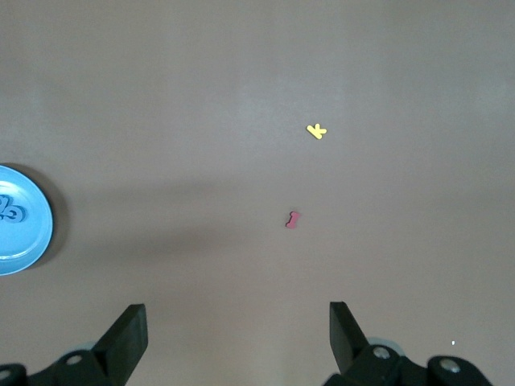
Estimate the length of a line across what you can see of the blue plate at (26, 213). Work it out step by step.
Actual size ~ 16.3 cm
Edges: (26, 177), (26, 268)
Apparent size = 268 - 177 = 91 px
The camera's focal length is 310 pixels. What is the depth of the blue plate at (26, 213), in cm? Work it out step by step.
Distance = focal length * actual size / apparent size = 310 * 16.3 / 91 = 55.5 cm
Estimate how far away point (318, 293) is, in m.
0.637
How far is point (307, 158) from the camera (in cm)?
58.9
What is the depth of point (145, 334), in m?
0.149
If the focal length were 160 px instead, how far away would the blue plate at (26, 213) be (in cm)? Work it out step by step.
Distance = focal length * actual size / apparent size = 160 * 16.3 / 91 = 28.7 cm
